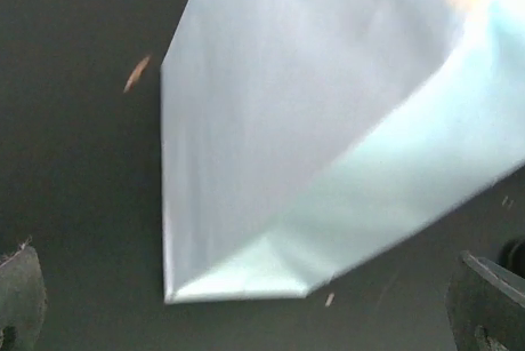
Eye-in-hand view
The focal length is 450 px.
Q1. Tell me how the hand must move, in its own frame, to be at the bag at <348, 96>. [centimetres]
A1. 3.5 right / 1.2 up / 7.6 forward

